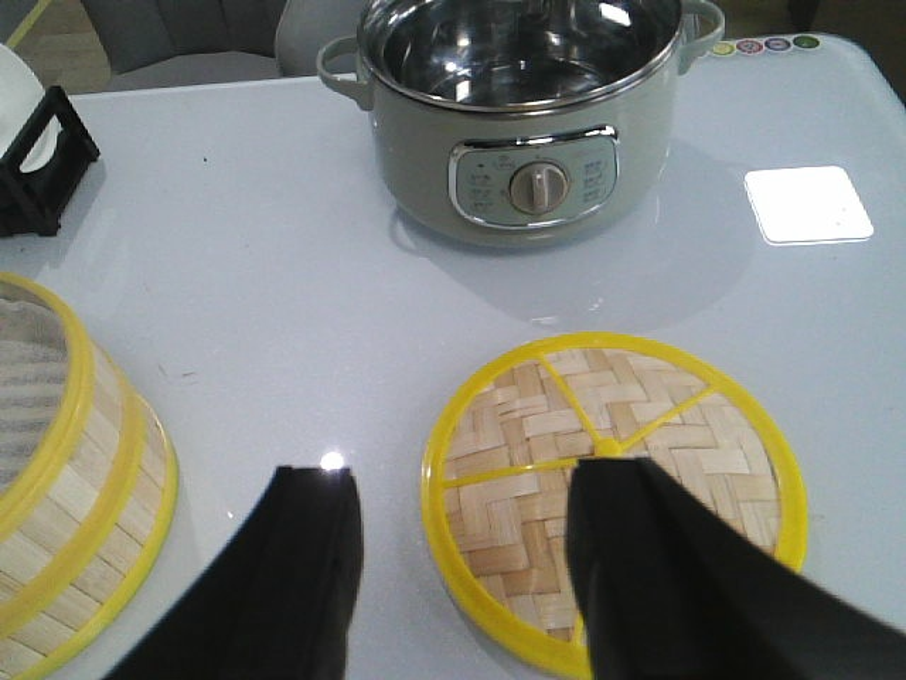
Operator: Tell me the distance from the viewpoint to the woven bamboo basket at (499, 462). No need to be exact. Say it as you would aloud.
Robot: Sixteen inches.
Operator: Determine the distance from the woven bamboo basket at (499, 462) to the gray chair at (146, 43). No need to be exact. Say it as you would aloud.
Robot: Fifty-two inches.
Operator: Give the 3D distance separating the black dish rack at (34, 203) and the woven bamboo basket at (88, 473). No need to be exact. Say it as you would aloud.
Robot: Fourteen inches.
